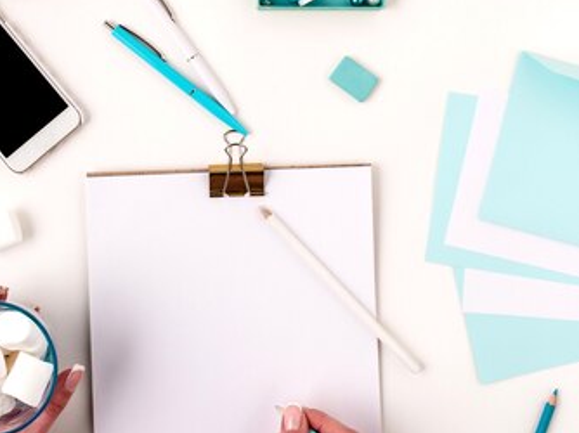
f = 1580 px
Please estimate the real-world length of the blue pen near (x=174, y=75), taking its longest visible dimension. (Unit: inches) It's about 5.1 in long.
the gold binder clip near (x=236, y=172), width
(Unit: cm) Roughly 4.0 cm.
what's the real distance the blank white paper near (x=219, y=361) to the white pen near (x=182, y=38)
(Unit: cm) They're about 23.6 cm apart.
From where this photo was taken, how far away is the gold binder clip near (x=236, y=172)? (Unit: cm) Its depth is about 113.8 cm.
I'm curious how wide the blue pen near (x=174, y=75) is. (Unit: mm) That'd be about 10 mm.
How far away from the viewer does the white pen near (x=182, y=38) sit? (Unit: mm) 1145 mm, roughly.
